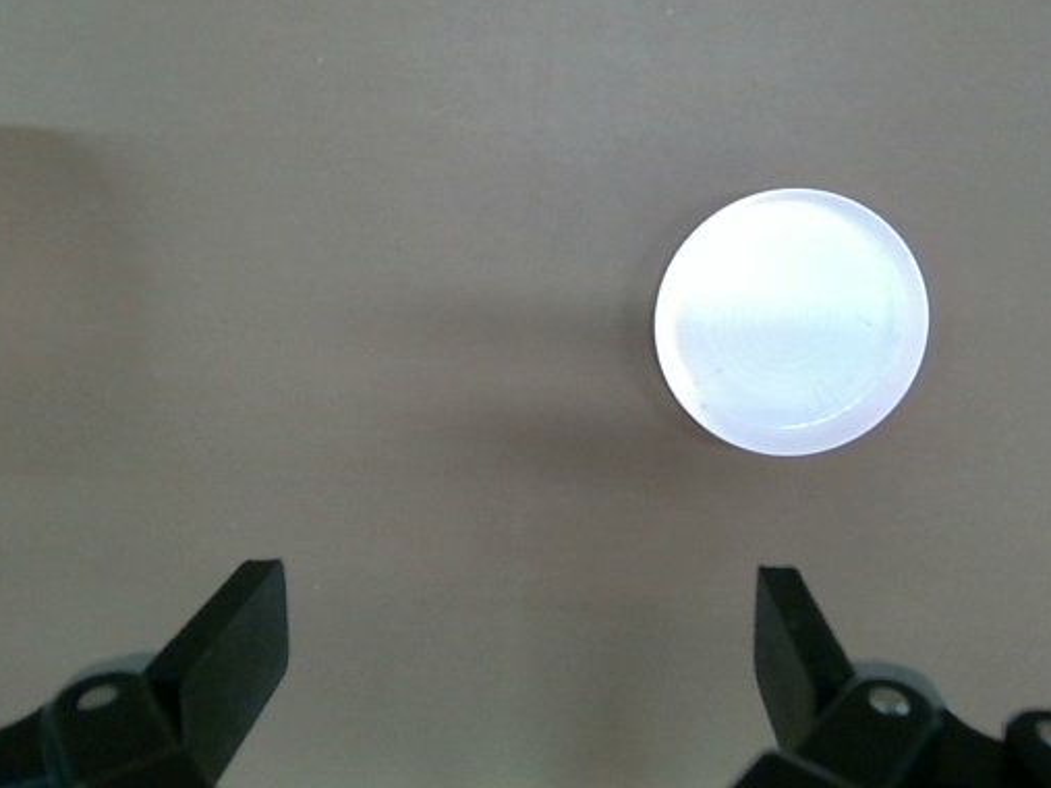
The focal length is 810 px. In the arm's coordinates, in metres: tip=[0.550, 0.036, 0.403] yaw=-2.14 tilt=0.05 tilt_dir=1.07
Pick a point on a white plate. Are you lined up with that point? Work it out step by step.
White plate: at (790, 310)
Spot straight below the gripper: (591, 309)
Gap right in the picture ≈ 0.139 m
Gap up in the picture ≈ 0.000 m
Picture right, in the arm's axes = (cos(yaw), sin(yaw)) = (cos(-2.14), sin(-2.14)) = (-0.539, -0.842)
Picture up, in the arm's axes = (-sin(yaw), cos(yaw)) = (0.842, -0.539)
Move = gap right × picture right + gap up × picture up = 0.139 × (-0.539, -0.842) + 0.000 × (0.842, -0.539) = (-0.075, -0.117) m
Goal = tip + move = (0.550, 0.036) + (-0.075, -0.117) = (0.475, -0.081) m
Distance to move = √((-0.075)² + (-0.117)²) = 0.139 m
Lined up (within 0.02 m)? 0.139 ≥ 0.02, so no
